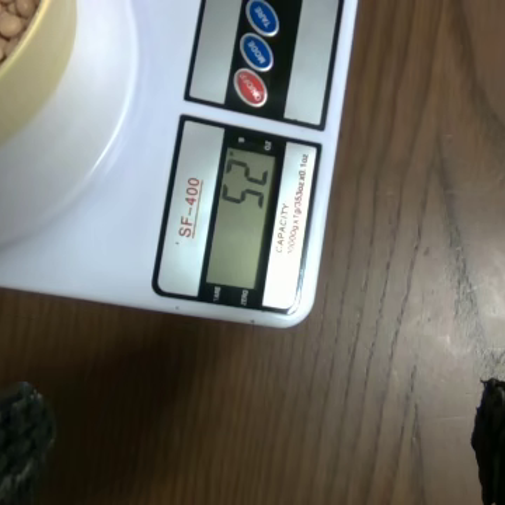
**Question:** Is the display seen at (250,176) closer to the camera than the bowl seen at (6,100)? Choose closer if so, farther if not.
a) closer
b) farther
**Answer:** b) farther

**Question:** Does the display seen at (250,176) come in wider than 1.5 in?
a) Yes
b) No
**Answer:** b) No

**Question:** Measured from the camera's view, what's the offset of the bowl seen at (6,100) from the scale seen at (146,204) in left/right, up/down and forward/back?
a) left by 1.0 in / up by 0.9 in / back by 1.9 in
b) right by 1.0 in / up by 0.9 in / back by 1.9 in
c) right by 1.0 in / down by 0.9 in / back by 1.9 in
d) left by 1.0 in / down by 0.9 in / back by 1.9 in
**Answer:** a) left by 1.0 in / up by 0.9 in / back by 1.9 in

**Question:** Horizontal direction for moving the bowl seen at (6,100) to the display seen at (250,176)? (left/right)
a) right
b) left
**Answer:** a) right

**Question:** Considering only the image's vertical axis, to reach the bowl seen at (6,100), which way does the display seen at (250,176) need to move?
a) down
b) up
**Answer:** b) up

